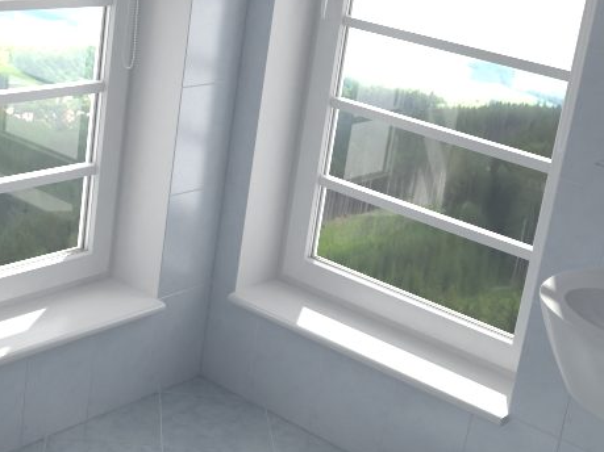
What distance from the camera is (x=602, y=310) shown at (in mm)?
2741

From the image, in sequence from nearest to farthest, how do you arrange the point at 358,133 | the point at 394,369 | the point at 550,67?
the point at 550,67 < the point at 394,369 < the point at 358,133

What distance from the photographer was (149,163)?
3471 millimetres

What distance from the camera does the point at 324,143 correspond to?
364cm

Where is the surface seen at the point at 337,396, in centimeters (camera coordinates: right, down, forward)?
(10, 51, 352)

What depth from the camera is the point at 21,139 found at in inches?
125

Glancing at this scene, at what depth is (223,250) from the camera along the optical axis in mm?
3698

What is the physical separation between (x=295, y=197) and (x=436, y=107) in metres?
0.59

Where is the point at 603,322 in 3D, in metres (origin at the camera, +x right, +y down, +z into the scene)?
(0.69, 0.22, 2.74)

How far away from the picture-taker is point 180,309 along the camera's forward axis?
3.67 meters

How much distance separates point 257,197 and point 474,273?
28.0 inches

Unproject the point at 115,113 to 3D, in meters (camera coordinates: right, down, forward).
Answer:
(-0.55, -0.33, 3.42)

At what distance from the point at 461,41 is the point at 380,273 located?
0.76 metres

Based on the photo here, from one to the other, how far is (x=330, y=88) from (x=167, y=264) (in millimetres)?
735

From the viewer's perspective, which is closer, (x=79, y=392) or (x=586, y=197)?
(x=586, y=197)

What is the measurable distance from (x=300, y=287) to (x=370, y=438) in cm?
58

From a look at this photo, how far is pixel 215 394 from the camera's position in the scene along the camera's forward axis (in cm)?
375

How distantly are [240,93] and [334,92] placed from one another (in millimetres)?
293

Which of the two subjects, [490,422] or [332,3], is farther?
[332,3]

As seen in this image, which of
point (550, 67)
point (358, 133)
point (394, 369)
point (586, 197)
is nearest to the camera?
point (586, 197)

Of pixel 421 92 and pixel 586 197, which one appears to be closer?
pixel 586 197

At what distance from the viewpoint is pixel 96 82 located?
334 centimetres

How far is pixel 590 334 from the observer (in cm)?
244
